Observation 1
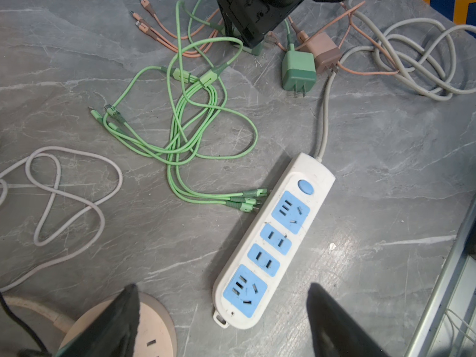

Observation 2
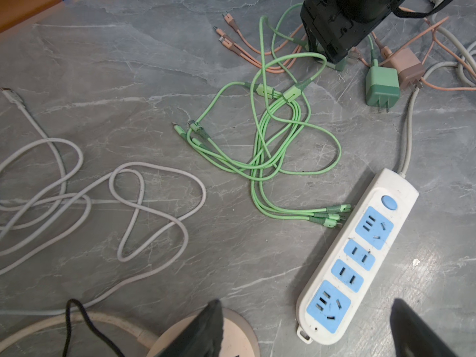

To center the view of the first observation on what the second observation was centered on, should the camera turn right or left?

Left

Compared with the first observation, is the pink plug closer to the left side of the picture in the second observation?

No

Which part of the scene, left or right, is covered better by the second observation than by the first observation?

Left

